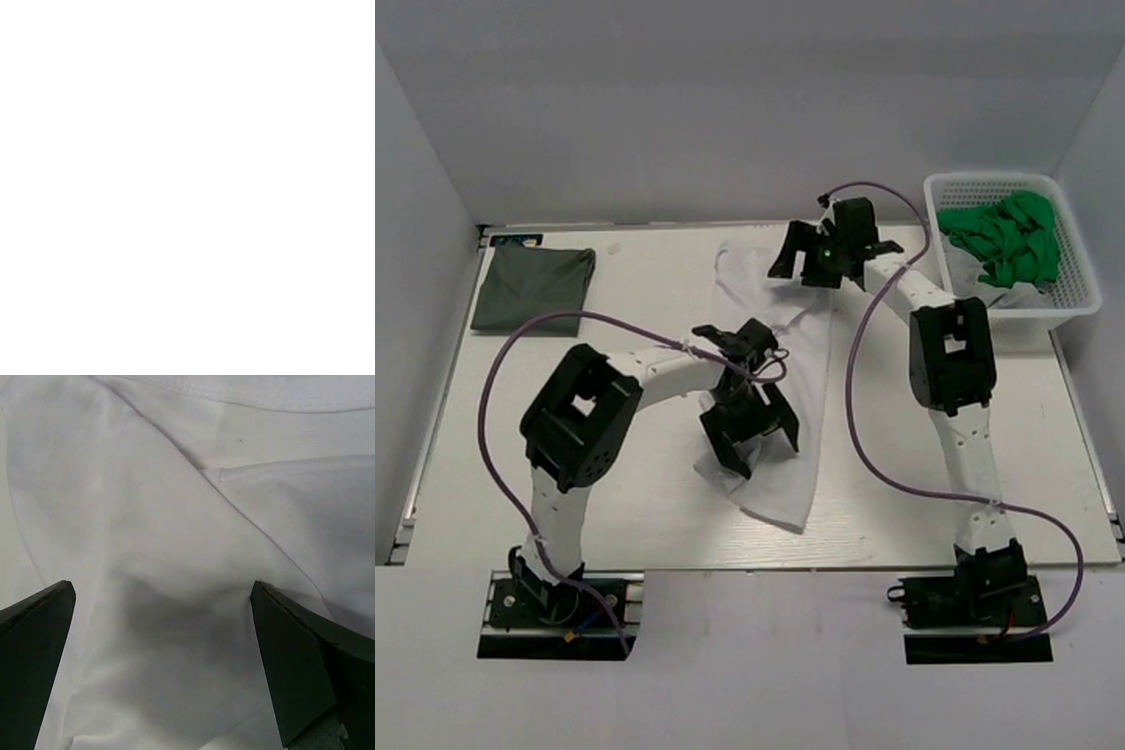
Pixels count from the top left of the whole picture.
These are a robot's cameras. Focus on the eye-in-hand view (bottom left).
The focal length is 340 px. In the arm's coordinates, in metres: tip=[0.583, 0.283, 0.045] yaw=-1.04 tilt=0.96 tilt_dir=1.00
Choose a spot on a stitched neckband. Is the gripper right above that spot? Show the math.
Stitched neckband: pixel (262, 385)
Spot straight below the gripper: (190, 583)
Error right in the image ≈ 0.036 m
Error up in the image ≈ 0.089 m
Image right, in the arm's axes = (cos(yaw), sin(yaw)) = (cos(-1.04), sin(-1.04)) = (0.506, -0.862)
Image up, in the arm's axes = (-sin(yaw), cos(yaw)) = (0.862, 0.506)
Move = error right × image right + error up × image up = 0.036 × (0.506, -0.862) + 0.089 × (0.862, 0.506) = (0.095, 0.014) m
Goal = tip + move = (0.583, 0.283) + (0.095, 0.014) = (0.678, 0.297) m
Distance to move = √(0.095² + 0.014²) = 0.096 m
Lined up (within 0.02 m)? 0.096 ≥ 0.02, so no
